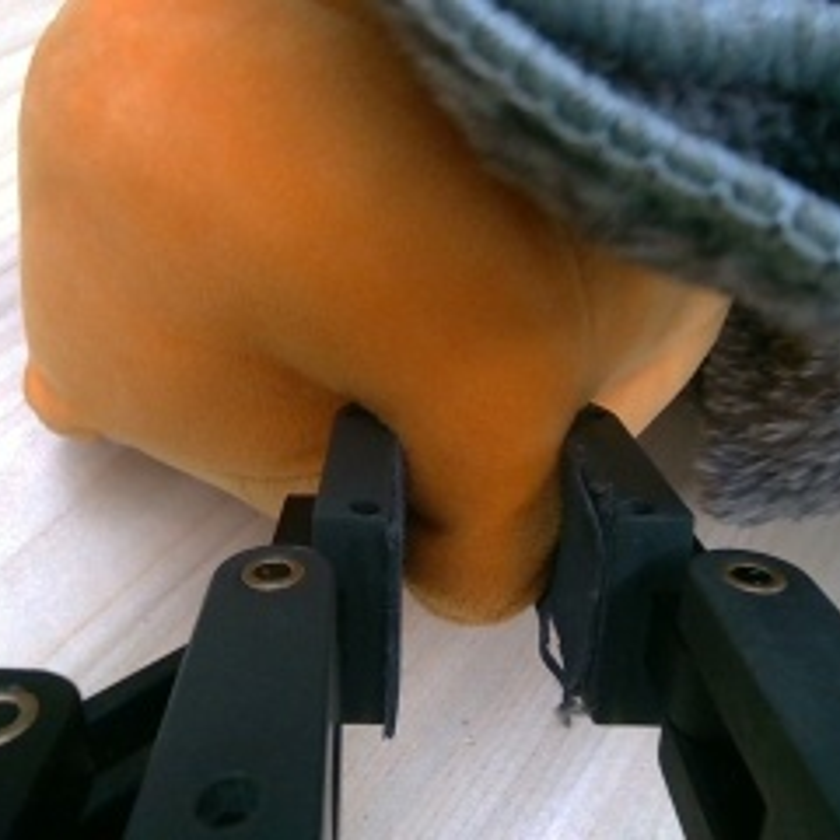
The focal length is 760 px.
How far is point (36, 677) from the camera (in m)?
0.06
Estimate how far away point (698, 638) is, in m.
0.07
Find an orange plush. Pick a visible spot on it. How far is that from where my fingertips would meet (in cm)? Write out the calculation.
Where the fingertips would meet: at (471, 470), depth ~ 11.4 cm
Orange plush: at (288, 264), depth ~ 9.4 cm
Ahead = object depth - fingertip depth = 9.4 - 11.4 = -2.0 cm
Right of the fingertips ~ -2.4 cm
Down from the fingertips ~ -2.7 cm
Distance = sqrt(ahead**2 + right**2 + down**2) = sqrt((-2.0)**2 + (-2.4)**2 + (-2.7)**2) = 4.1 cm
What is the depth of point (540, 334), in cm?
9.8
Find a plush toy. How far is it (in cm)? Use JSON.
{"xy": [428, 211], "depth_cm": 9.1}
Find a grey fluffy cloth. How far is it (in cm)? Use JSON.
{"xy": [736, 131], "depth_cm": 8.3}
